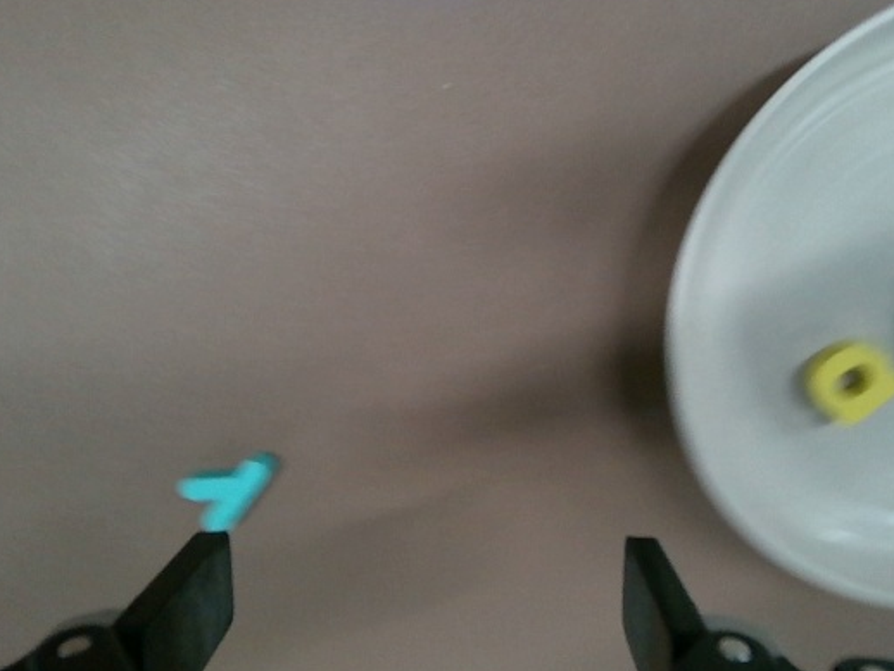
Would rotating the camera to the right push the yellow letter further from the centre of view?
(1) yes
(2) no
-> (2)
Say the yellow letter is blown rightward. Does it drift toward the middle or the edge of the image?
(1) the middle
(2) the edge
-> (2)
